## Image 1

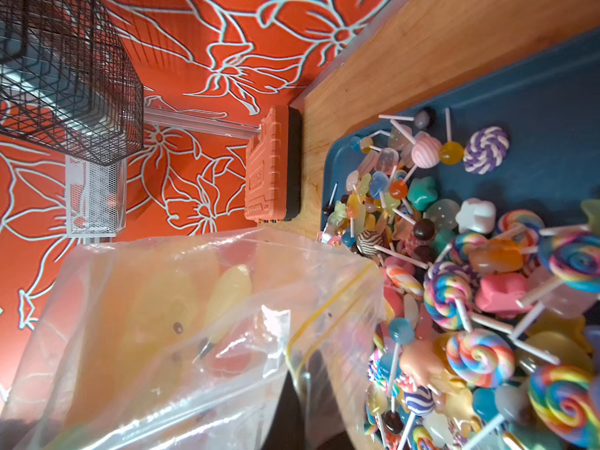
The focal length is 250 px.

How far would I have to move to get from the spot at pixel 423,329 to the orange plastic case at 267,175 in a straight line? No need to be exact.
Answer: 37 centimetres.
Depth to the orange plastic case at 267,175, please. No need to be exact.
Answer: 46 centimetres.
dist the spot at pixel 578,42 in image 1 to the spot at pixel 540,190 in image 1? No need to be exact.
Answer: 6 centimetres.
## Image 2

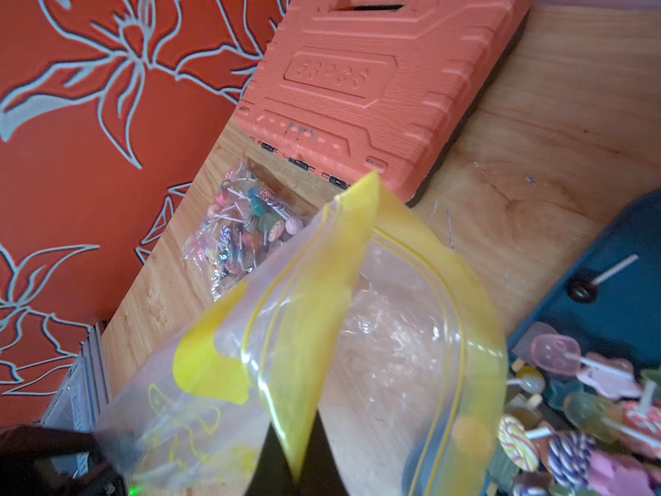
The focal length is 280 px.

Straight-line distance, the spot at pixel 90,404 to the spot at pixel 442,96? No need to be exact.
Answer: 71 centimetres.
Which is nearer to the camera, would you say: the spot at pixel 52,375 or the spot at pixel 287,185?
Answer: The spot at pixel 287,185.
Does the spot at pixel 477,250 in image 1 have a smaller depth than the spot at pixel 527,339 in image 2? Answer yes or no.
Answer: Yes.
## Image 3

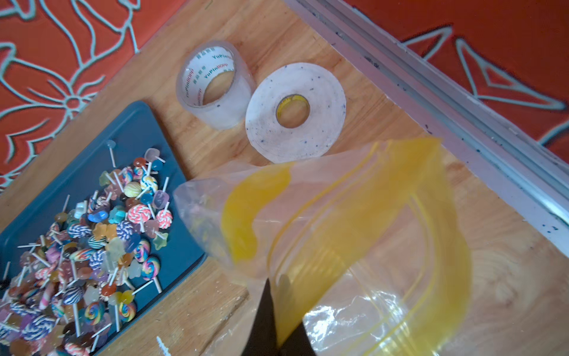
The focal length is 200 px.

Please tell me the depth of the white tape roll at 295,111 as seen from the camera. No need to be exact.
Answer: 25 centimetres.
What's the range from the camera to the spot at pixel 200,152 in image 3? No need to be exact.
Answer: 28 centimetres.
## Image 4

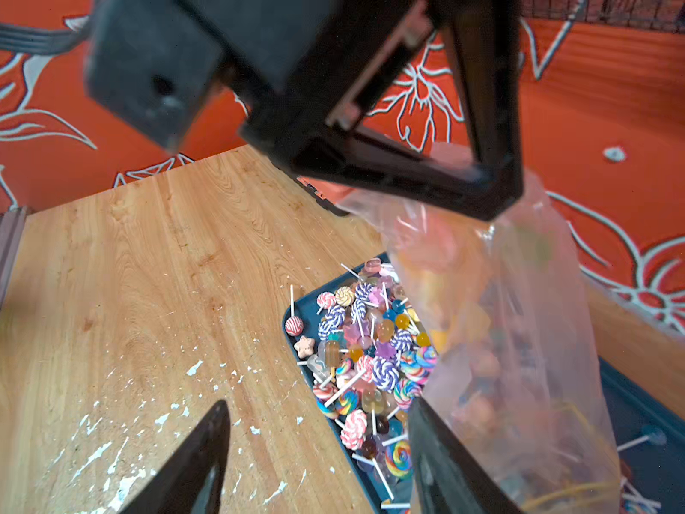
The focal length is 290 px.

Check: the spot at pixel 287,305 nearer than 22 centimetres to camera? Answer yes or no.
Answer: No.
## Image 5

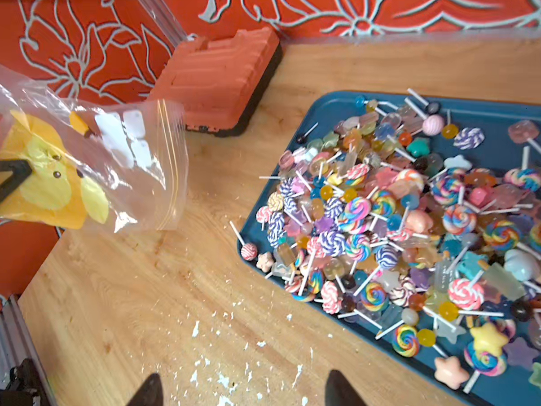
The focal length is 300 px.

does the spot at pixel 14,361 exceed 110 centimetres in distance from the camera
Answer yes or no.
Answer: No.
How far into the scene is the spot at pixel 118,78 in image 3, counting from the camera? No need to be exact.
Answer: 37 centimetres.
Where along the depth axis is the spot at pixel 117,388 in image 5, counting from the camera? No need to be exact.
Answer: 41 centimetres.
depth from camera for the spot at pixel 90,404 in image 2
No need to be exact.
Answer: 48 centimetres.
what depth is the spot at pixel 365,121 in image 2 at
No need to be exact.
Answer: 25 centimetres.
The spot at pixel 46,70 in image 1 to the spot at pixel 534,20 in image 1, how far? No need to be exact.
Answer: 39 centimetres.
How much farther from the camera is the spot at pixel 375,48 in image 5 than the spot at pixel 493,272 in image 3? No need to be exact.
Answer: 32 centimetres.
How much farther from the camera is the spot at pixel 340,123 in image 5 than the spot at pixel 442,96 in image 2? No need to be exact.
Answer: 21 centimetres.
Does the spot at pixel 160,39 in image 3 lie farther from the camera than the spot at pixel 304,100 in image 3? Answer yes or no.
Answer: Yes.
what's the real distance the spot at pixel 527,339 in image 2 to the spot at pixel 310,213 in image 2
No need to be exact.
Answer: 23 centimetres.
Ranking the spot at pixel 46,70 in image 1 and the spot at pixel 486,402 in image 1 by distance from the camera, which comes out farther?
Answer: The spot at pixel 46,70 in image 1.
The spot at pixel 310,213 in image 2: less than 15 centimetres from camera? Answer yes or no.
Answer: No.
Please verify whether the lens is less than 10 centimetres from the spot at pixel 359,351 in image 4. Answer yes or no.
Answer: No.
